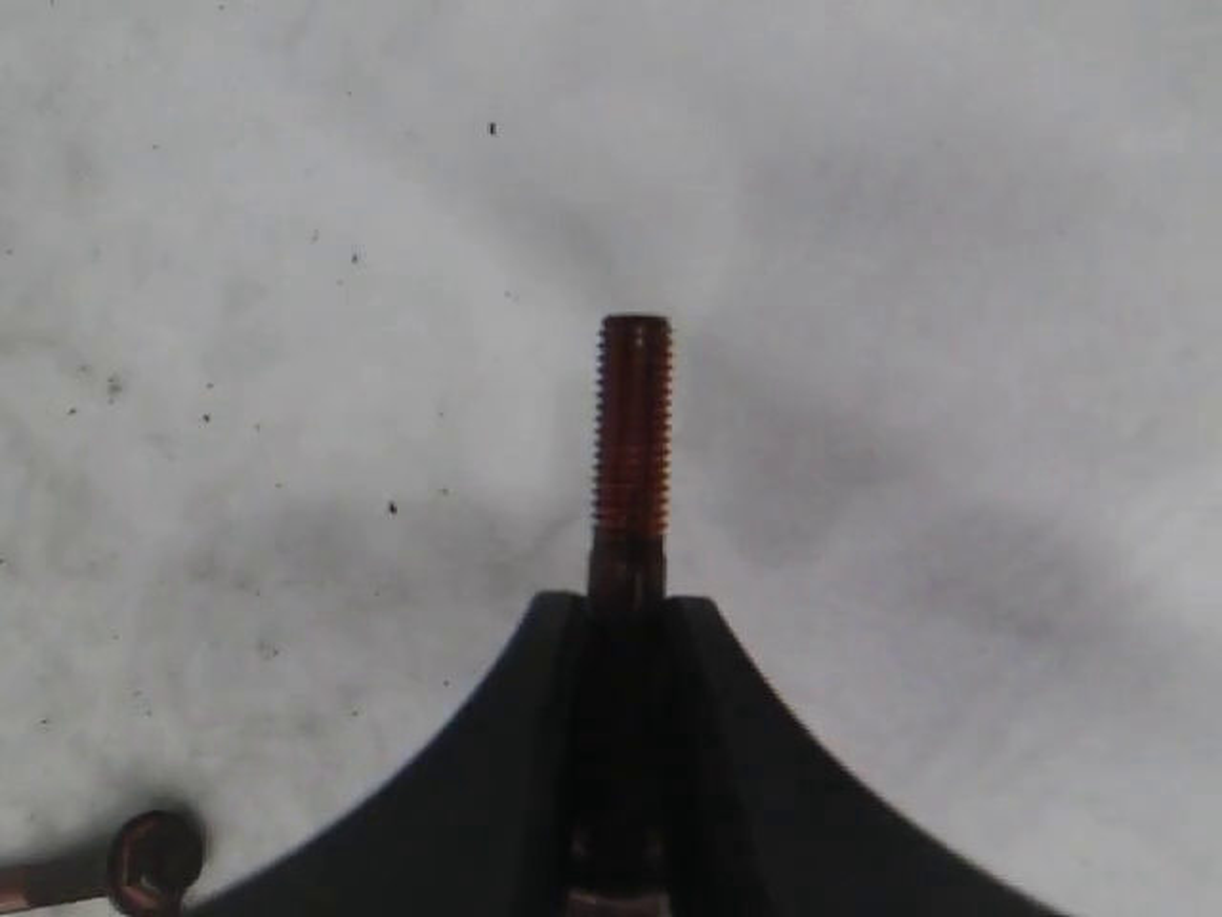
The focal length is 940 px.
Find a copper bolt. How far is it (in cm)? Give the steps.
Pixel: (634, 358)
Edges: (625, 610), (639, 316)
Size in the image = √((639 - 625)² + (610 - 316)²) = 294 px
Actual size ≈ 3.4 cm
Depth = focal length × actual size / size in the image = 940 × 3.4 / 294 = 10.9 cm
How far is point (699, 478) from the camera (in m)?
0.15
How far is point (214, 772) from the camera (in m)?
0.20
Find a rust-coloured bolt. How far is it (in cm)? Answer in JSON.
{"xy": [149, 864], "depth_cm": 19.1}
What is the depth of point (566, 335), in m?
0.16
